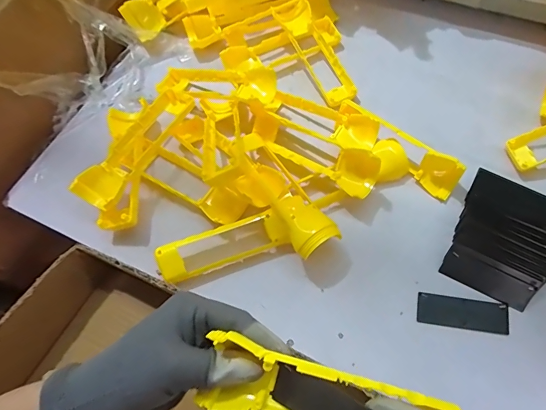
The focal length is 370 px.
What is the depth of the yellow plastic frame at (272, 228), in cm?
38.8
